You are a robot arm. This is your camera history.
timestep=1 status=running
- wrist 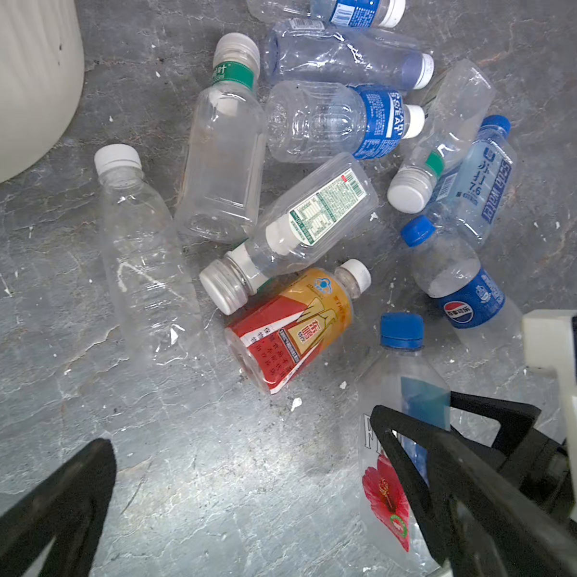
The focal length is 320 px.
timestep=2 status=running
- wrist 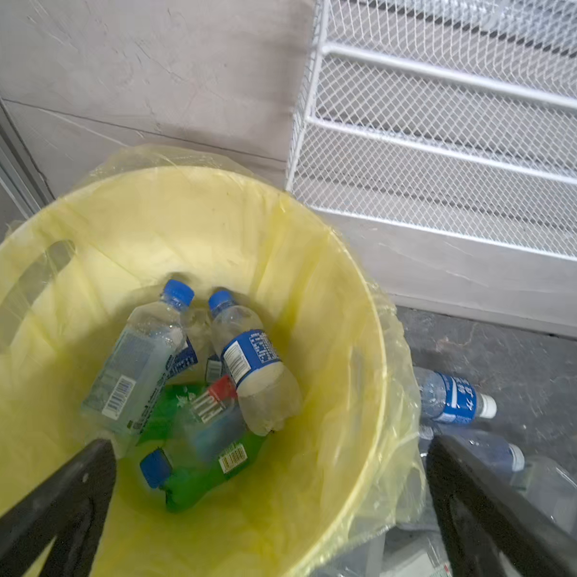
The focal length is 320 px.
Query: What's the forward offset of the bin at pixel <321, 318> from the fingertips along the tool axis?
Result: 185 mm
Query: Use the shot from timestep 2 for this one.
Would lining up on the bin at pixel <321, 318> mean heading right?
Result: yes
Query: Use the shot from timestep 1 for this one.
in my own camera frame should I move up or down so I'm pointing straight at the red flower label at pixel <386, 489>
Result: down
